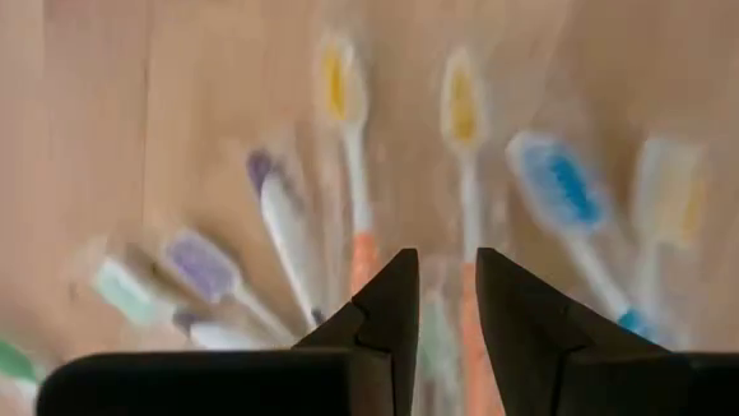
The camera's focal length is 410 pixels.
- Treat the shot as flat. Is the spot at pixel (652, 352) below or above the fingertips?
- The spot at pixel (652, 352) appears below the fingertips in the shot.
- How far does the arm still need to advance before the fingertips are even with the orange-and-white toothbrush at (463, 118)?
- The orange-and-white toothbrush at (463, 118) lies ahead of the gripper tips, along the gripper axis, by 3.7 centimeters.
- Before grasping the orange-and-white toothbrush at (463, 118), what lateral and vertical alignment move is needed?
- For a straight-on approach to the orange-and-white toothbrush at (463, 118), shift the end effector 0.8 centimeters right and 3.2 centimeters up.
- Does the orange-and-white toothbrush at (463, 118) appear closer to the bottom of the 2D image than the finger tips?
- No.
